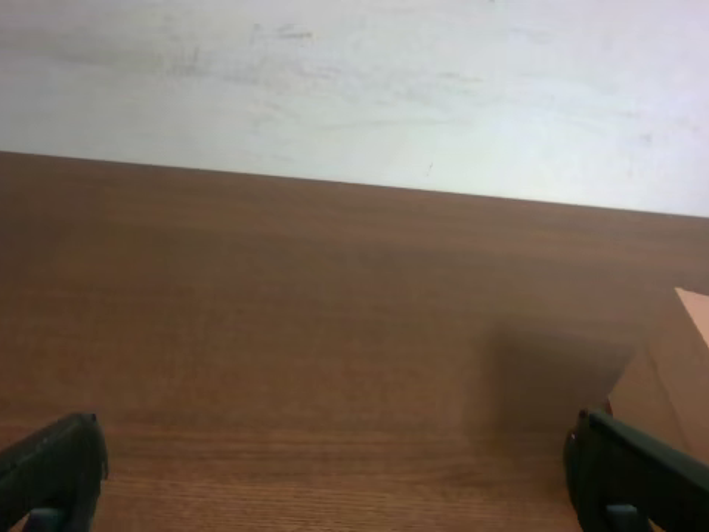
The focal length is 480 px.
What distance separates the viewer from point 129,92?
0.560 m

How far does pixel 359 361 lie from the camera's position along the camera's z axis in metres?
0.358

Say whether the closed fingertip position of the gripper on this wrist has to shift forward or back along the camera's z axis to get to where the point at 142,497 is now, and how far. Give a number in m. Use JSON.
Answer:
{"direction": "forward", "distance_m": 0.156}

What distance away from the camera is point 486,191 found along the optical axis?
2.109 ft

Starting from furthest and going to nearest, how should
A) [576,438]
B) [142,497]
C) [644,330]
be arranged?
1. [644,330]
2. [142,497]
3. [576,438]

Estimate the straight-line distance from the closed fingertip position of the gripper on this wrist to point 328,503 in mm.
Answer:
193

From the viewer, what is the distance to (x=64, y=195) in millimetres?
514

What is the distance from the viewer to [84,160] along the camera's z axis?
23.29 inches

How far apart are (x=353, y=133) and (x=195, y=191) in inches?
8.01

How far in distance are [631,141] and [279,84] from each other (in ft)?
1.457

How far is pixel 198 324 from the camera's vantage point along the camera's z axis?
0.369 m

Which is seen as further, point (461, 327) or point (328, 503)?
point (461, 327)

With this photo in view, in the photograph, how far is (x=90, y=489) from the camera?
9.0 centimetres

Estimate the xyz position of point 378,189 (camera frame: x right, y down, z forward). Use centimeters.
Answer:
(3.1, -9.9, 62.5)

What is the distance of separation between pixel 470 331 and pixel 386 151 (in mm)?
293

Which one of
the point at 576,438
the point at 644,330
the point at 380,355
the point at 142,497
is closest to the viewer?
the point at 576,438

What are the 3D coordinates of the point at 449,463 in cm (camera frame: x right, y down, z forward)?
(5.8, 12.1, 29.4)

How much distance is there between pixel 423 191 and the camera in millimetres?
637

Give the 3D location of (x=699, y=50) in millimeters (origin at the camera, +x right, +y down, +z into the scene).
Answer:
(396, -247, 556)

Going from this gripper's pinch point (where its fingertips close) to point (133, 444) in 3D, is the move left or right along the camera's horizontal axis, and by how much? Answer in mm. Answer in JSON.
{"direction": "left", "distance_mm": 127}

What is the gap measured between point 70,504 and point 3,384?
279 mm

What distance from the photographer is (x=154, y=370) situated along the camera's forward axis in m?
0.325

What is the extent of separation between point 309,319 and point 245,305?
0.055m

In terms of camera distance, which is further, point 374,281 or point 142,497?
point 374,281

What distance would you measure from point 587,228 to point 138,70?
0.570 m

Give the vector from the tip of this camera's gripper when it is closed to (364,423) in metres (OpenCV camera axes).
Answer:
(0.009, 0.068, 0.215)

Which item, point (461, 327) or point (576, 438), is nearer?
point (576, 438)
